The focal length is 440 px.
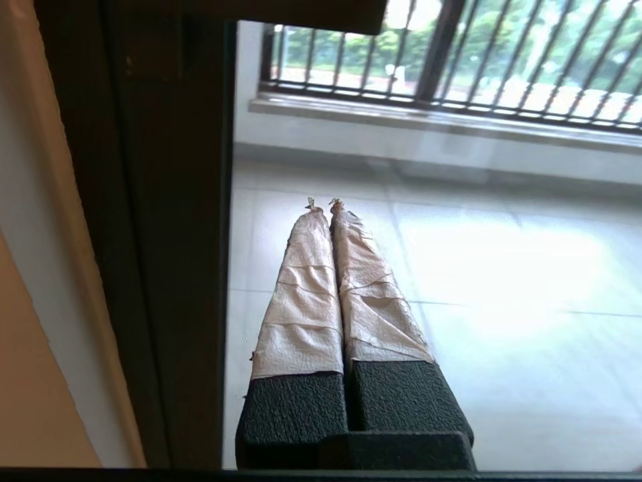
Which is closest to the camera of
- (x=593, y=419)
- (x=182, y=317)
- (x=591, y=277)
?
(x=182, y=317)

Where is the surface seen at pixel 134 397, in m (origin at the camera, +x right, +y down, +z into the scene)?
(-0.163, 0.137, 0.364)

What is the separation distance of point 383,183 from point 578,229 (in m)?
0.927

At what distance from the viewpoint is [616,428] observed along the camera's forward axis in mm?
1347

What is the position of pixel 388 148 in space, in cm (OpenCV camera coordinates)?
(32.3, -44.7, 212.6)

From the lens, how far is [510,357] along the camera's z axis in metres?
1.469

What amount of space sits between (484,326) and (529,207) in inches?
34.41

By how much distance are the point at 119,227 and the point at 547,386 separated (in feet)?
4.956

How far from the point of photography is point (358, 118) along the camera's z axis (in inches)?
80.03

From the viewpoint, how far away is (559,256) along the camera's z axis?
1.929m

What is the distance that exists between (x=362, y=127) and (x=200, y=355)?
5.973ft

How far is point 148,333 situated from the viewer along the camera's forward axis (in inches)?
12.45

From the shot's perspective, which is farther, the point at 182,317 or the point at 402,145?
the point at 402,145

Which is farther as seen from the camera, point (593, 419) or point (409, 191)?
point (409, 191)

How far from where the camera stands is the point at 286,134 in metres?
2.020

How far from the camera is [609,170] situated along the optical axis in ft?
7.780

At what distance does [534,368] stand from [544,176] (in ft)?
4.049

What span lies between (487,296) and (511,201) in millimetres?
707

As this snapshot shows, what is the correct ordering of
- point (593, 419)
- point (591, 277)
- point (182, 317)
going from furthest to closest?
point (591, 277), point (593, 419), point (182, 317)

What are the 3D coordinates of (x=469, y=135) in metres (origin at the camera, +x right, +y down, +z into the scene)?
(0.708, -0.504, 2.130)

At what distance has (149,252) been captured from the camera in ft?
0.876

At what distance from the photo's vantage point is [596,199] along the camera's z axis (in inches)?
90.34

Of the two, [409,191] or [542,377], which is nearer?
[542,377]
